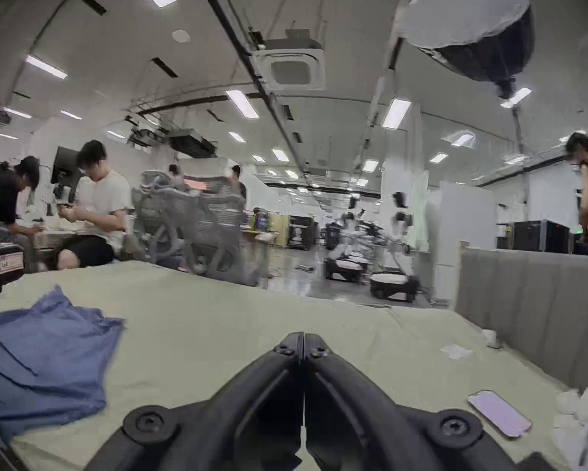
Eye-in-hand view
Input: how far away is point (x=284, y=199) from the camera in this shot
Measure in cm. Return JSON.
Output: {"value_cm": 757}
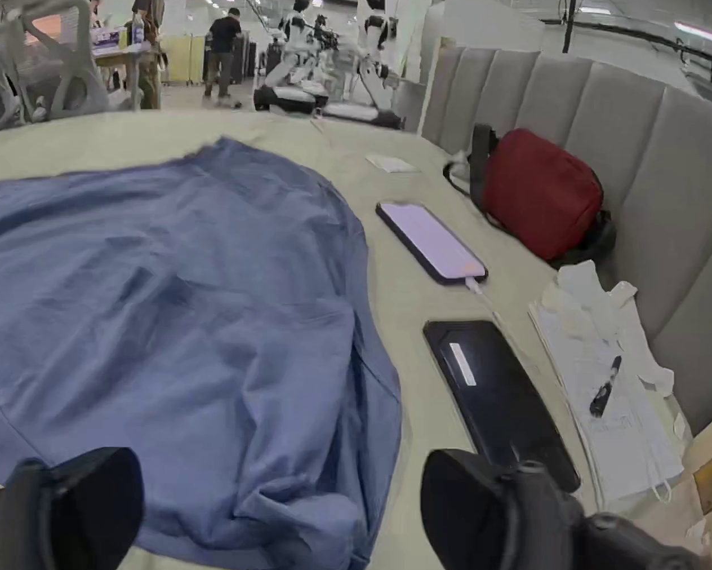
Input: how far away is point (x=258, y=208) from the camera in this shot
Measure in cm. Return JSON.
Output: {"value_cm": 34}
